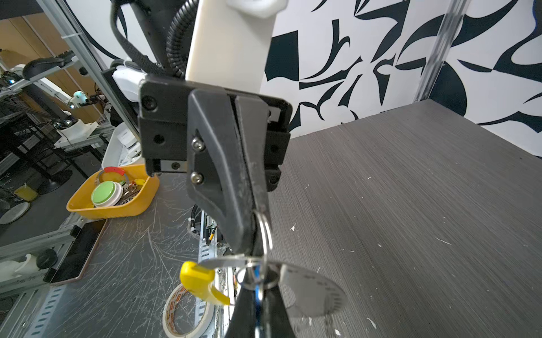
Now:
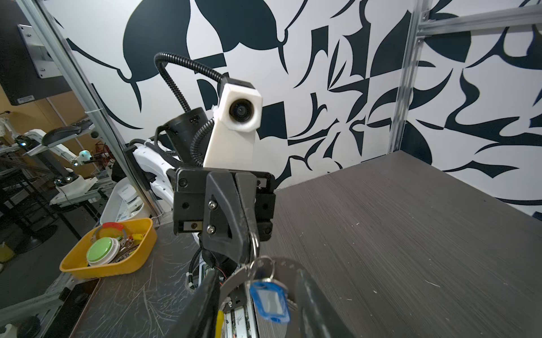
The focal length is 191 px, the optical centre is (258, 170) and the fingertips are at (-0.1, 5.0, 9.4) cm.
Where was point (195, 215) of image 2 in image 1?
[175, 153]
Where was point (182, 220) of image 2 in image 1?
[157, 158]
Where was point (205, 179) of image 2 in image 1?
[186, 102]
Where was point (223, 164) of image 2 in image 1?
[217, 77]
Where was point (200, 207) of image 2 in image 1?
[182, 144]
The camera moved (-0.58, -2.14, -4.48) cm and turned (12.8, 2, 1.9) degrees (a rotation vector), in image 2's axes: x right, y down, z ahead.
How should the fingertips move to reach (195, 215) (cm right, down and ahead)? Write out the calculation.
Match in image 1: (175, 153)
Lens distortion: small
With the camera's turn undone = (175, 153) rotated by (-12.8, -2, -1.9) degrees = (167, 199)
Parallax in x = 167 - 195 = -28 px
Pixels from centre = 167 - 258 = -91 px
Depth = (focal length × move right - pixels from centre × move ahead) / parallax = (191 × (-0.58) - (-91) × (-4.48)) / (-28) = (-110.78 - 407.68) / (-28) = -518.46 / (-28) = 18.5 cm
Right of the camera ≈ -6.1 cm
Down from the camera ≈ 4.0 cm
From the fingertips = (right, down, depth) - fingertips = (-6.1, 4.0, 18.5) - (-0.1, 5.0, 9.4) = (-6.0, -1.0, 9.1) cm
Between the fingers? no
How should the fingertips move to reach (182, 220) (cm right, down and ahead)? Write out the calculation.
Match in image 1: (157, 158)
Lens distortion: small
With the camera's turn undone = (157, 158) rotated by (-12.8, -2, -1.9) degrees = (147, 205)
Parallax in x = 147 - 182 = -35 px
Pixels from centre = 147 - 258 = -111 px
Depth = (focal length × move right - pixels from centre × move ahead) / parallax = (191 × (-0.58) - (-111) × (-4.48)) / (-35) = (-110.78 - 497.28) / (-35) = -608.06 / (-35) = 17.4 cm
Right of the camera ≈ -6.9 cm
Down from the camera ≈ 4.2 cm
From the fingertips = (right, down, depth) - fingertips = (-6.9, 4.2, 17.4) - (-0.1, 5.0, 9.4) = (-6.8, -0.8, 8.0) cm
Between the fingers? no
